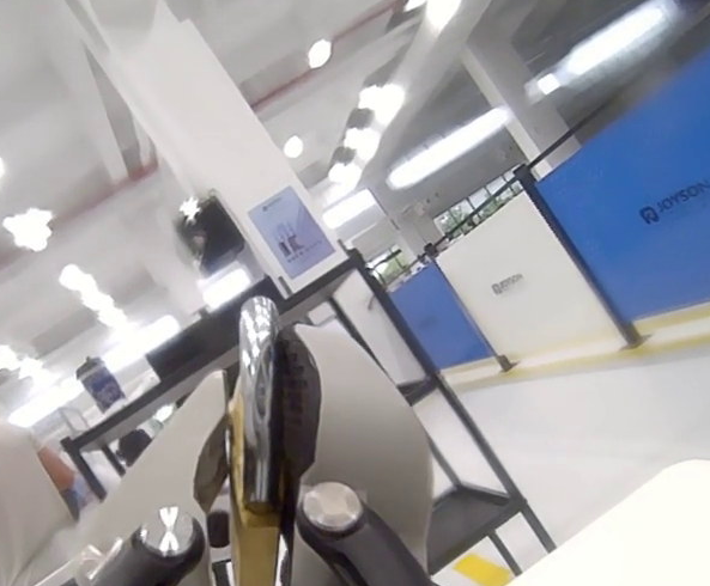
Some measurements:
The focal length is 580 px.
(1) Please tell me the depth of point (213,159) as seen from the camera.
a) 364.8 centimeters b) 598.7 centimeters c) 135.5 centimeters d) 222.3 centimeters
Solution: a) 364.8 centimeters
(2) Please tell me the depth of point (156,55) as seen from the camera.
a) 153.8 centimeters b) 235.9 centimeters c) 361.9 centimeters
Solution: c) 361.9 centimeters
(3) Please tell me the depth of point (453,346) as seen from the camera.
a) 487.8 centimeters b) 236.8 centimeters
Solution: a) 487.8 centimeters
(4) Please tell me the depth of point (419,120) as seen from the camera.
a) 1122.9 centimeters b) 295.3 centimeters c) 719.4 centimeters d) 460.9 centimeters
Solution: c) 719.4 centimeters
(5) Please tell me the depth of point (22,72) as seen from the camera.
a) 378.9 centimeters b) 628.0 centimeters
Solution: a) 378.9 centimeters
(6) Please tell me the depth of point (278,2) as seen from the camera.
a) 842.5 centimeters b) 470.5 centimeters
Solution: b) 470.5 centimeters
